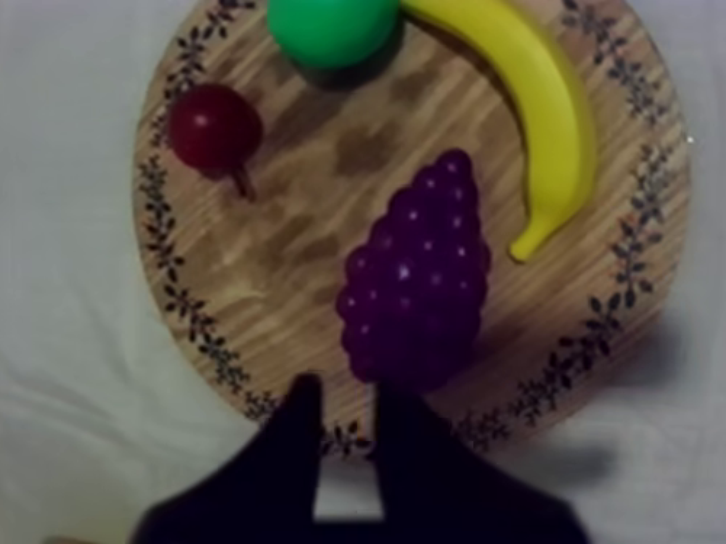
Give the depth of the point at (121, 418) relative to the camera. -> That's 38.3cm.
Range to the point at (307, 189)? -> Estimated at 31.9cm.
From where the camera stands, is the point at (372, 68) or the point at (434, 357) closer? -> The point at (434, 357), by the look of it.
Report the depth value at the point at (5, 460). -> Looks like 44.3cm.
